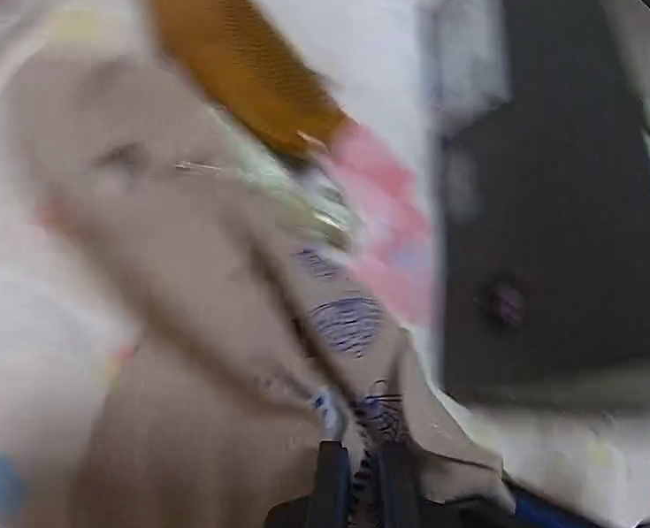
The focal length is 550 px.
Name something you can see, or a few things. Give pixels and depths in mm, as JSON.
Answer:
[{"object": "beige patterned cloth", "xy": [182, 238], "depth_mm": 160}]

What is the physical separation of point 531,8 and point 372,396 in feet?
0.63

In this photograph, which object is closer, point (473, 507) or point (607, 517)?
point (473, 507)

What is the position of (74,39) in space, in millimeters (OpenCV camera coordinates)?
(-94, -86, 178)

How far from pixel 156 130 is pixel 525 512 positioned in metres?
0.16

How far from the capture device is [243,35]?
0.20 metres

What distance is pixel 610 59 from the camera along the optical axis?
177mm

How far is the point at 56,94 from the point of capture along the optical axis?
6.54 inches

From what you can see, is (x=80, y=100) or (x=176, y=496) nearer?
(x=176, y=496)

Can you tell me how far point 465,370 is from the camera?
214mm

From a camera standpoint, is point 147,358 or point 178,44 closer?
point 147,358

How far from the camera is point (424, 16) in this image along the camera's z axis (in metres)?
0.28

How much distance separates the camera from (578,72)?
18.9 centimetres

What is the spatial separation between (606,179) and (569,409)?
0.12 m

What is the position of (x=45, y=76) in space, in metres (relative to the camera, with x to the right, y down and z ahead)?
(-0.098, -0.068, 0.166)

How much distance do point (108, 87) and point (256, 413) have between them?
4.79 inches

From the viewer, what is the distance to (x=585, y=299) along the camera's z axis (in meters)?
0.17

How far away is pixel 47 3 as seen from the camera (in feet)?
0.57
